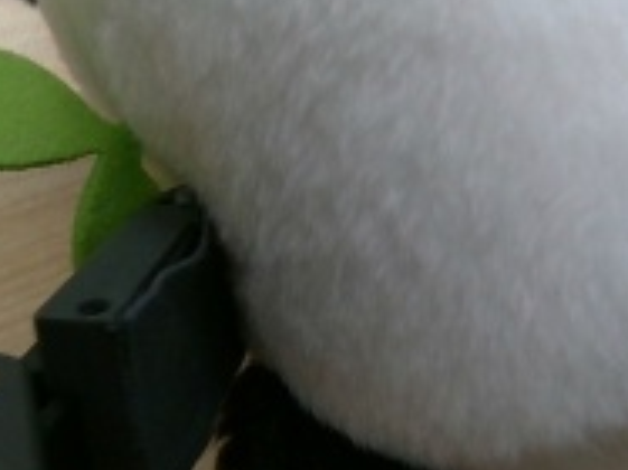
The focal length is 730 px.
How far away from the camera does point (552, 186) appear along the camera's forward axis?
3.06 inches

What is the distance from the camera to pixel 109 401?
0.070 m

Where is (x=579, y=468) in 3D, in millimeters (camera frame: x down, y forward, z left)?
(29, 88, -33)

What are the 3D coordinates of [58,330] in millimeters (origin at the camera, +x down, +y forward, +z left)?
(8, 69, 22)

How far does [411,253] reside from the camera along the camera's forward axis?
0.082 metres

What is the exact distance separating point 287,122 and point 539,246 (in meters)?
0.032

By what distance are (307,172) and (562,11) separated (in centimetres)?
3.4

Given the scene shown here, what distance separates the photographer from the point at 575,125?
0.077 metres

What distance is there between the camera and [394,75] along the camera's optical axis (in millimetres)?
79

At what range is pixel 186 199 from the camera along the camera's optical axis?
0.092 metres

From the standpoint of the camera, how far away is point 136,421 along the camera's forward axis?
7.0cm

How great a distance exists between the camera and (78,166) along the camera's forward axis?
172mm

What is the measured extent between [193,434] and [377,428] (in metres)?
0.020

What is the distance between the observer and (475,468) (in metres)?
0.090

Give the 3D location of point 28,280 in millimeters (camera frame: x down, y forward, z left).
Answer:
(9, 154, 55)

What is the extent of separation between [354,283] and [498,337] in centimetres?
1.8

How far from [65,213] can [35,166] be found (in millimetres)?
15
